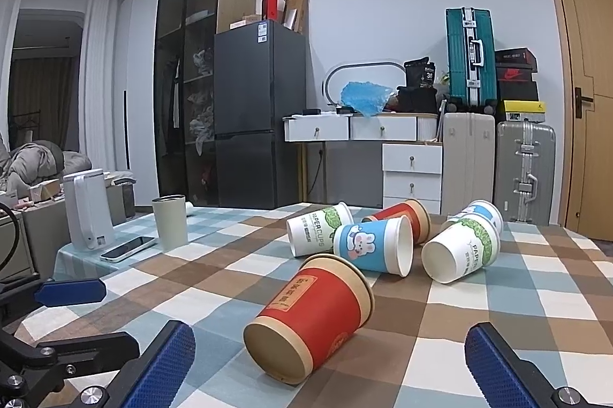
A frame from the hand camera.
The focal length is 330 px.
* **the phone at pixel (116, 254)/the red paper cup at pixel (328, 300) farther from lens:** The phone
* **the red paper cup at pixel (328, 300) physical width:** 5.7 cm
